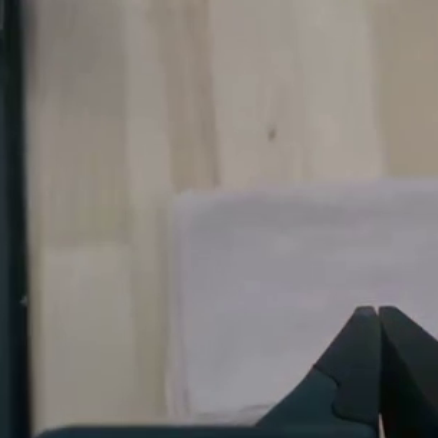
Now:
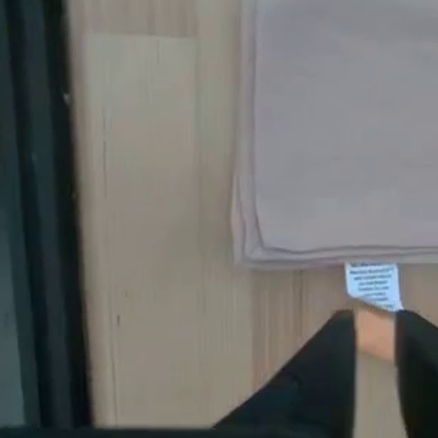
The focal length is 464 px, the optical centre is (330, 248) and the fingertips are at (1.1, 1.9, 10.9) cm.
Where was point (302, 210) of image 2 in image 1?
[226, 371]
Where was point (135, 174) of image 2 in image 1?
[82, 358]
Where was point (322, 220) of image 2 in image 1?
[243, 378]
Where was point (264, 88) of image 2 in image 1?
[188, 276]
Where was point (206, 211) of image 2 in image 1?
[143, 383]
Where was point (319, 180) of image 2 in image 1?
[238, 344]
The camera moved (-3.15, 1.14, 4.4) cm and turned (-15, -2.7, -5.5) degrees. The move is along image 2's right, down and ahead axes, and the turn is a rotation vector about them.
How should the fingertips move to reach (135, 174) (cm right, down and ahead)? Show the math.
In image 1: (82, 358)
Lens distortion: small
With the camera's turn undone = (82, 358) rotated by (15, 2.7, 5.5) degrees = (111, 212)
Parallax in y = 212 - 174 = 38 px
Pixels from centre = 212 - 248 = -36 px
Depth = (focal length · move down - pixels from centre · move ahead) / parallax = (464 · 1.14 - (-36) · 4.4) / 38 = (528.96 - (-158.4)) / 38 = 687.36 / 38 = 18.1 cm
Right of the camera = (x - centre x) · depth / focal length = (135 - 330) · 18.1 / 464 = -7.6 cm
Down from the camera = (y - centre y) · depth / focal length = (174 - 248) · 18.1 / 464 = -2.9 cm
From the fingertips = (right, down, depth) - fingertips = (-7.6, -2.9, 18.1) - (1.1, 1.9, 10.9) = (-8.7, -4.8, 7.2) cm
Is that point where the fingertips would close? no
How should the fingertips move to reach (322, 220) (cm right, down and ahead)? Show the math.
In image 1: (243, 378)
Lens distortion: small
With the camera's turn undone = (243, 378) rotated by (15, 2.7, 5.5) degrees = (262, 245)
Parallax in x = 262 - 322 = -60 px
Pixels from centre = 262 - 330 = -68 px
Depth = (focal length · move right - pixels from centre · move ahead) / parallax = (464 · (-3.15) - (-68) · 4.4) / (-60) = (-1461.6 - (-299.2)) / (-60) = -1162.4 / (-60) = 19.4 cm
Right of the camera = (x - centre x) · depth / focal length = (322 - 330) · 19.4 / 464 = -0.3 cm
Down from the camera = (y - centre y) · depth / focal length = (220 - 248) · 19.4 / 464 = -1.2 cm
From the fingertips = (right, down, depth) - fingertips = (-0.3, -1.2, 19.4) - (1.1, 1.9, 10.9) = (-1.4, -3.1, 8.5) cm
Is that point where the fingertips would close? no
